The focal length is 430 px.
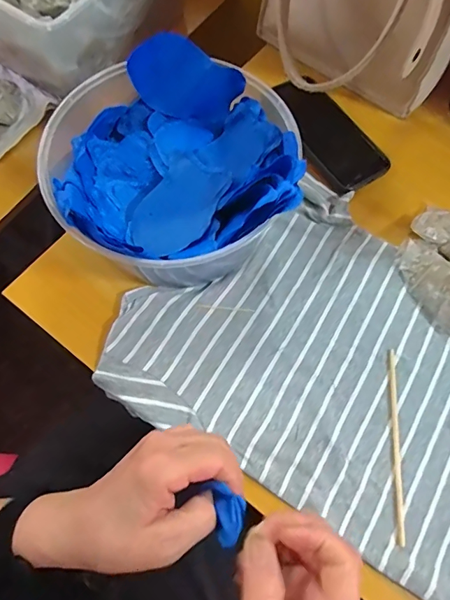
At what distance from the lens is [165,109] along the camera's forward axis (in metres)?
0.443

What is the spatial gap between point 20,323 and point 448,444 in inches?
34.96

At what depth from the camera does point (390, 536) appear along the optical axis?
1.184 ft

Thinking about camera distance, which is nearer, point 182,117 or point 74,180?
point 74,180

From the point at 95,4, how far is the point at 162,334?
1.218 feet

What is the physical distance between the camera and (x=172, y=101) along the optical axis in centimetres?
43.6

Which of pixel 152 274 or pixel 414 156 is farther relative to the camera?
pixel 414 156

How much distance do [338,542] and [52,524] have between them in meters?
0.185

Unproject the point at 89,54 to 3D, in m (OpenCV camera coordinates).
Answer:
(-0.166, -0.299, 0.526)

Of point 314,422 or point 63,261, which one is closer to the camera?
point 314,422

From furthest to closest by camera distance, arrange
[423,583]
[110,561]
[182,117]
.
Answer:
[182,117]
[423,583]
[110,561]

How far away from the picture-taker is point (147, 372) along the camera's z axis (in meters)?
0.403

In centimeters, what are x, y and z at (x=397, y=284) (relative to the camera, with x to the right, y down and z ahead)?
(17.9, -1.6, 44.6)

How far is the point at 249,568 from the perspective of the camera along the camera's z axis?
9.77 inches

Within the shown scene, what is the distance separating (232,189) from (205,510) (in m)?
0.278

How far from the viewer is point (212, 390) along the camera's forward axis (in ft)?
1.312

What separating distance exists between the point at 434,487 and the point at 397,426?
0.191 ft

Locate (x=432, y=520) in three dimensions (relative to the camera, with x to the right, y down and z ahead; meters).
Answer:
(0.177, 0.188, 0.367)

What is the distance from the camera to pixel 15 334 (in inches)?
38.38

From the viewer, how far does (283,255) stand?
455 millimetres

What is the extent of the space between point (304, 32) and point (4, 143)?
390 mm

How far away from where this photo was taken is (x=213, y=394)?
15.72 inches

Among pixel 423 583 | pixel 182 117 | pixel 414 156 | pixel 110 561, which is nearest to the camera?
pixel 110 561
